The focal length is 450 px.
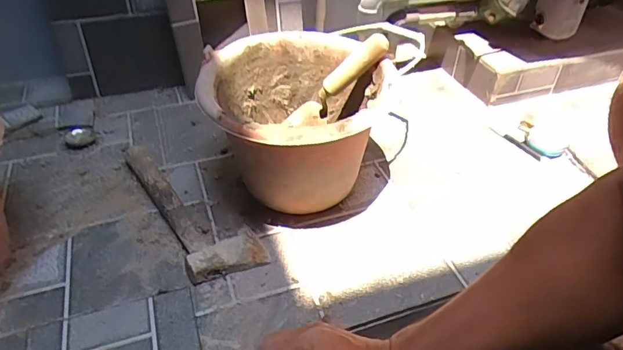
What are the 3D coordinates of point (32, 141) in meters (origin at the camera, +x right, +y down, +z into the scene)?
(-0.516, -0.063, 0.840)

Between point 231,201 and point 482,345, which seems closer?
point 482,345

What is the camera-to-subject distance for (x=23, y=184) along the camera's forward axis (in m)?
0.750

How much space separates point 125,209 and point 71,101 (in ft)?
1.176

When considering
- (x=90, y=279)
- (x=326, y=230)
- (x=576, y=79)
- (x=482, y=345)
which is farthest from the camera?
(x=576, y=79)

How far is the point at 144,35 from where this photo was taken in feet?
3.038

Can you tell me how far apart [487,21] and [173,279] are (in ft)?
2.895

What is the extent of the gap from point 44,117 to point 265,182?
0.517 m

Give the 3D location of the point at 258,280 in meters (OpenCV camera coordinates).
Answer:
(-0.072, 0.142, 0.613)

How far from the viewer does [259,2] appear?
0.961 meters

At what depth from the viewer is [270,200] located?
687 mm

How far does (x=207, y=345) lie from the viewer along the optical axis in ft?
1.788

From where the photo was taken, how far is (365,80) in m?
0.746

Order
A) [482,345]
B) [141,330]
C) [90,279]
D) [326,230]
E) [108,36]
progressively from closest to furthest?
[482,345]
[141,330]
[90,279]
[326,230]
[108,36]

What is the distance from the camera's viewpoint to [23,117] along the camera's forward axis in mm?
869

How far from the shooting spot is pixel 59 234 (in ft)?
2.198

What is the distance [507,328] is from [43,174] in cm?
74.8

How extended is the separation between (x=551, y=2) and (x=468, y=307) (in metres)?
0.804

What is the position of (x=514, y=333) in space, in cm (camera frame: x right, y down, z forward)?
(16.6, 13.0, 37.1)

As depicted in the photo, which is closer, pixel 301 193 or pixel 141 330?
pixel 141 330

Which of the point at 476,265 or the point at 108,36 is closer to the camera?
the point at 476,265

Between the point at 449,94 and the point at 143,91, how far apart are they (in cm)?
66.7

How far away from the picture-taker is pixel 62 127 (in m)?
0.860
